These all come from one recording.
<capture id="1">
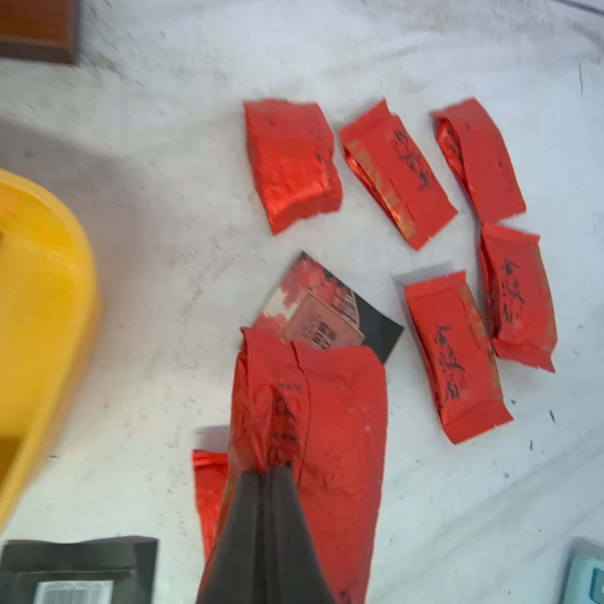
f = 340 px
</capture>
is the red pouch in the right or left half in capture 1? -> right
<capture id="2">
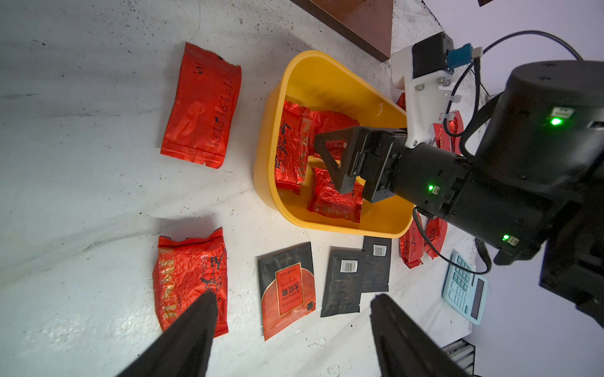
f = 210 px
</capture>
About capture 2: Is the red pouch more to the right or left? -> left
